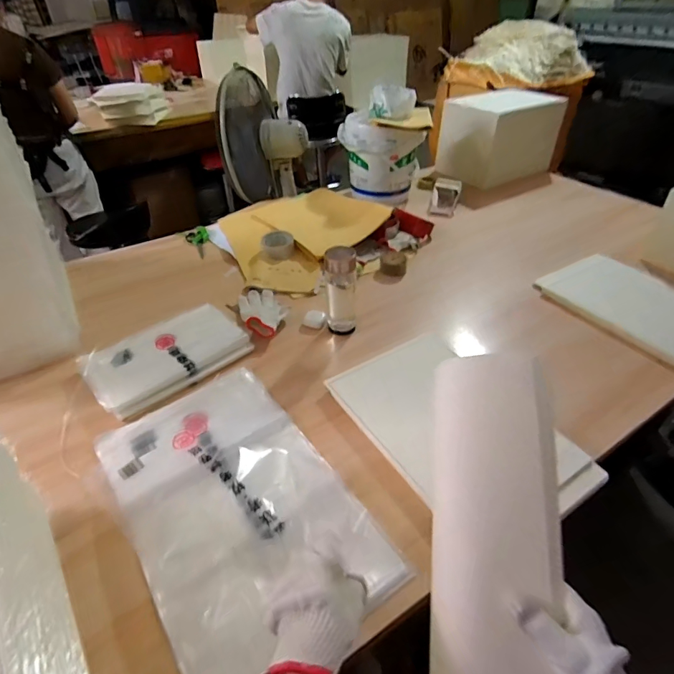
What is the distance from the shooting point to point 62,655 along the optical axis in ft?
1.394

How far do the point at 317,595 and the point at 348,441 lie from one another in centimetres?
36.3

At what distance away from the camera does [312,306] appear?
1.010m

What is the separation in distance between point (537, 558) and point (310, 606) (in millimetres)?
210

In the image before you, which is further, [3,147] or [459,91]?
[459,91]

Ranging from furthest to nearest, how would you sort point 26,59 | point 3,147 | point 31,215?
point 26,59, point 31,215, point 3,147

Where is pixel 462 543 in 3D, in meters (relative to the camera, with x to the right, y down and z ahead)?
(0.124, 0.203, 0.421)

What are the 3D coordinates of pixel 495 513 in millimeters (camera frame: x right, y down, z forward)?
(154, 172, 416)

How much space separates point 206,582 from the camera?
522mm

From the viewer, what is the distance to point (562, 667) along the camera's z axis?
0.359 meters

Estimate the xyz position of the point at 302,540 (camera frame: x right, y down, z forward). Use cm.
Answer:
(-4.3, 25.1, 52.8)

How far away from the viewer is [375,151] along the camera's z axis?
1.303 m

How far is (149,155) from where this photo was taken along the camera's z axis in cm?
234.8

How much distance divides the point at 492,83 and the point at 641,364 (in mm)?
1609

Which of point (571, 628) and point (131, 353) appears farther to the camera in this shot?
point (131, 353)

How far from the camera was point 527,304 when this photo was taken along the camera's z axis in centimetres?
100.8

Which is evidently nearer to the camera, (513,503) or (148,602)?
(513,503)

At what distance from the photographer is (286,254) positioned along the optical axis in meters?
1.172

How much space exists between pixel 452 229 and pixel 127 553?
47.71 inches

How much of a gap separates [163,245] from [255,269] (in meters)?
0.313

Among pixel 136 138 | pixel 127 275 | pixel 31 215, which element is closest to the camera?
pixel 31 215

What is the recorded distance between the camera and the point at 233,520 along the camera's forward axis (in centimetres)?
59.3

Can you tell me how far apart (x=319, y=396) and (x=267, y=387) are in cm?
11.1
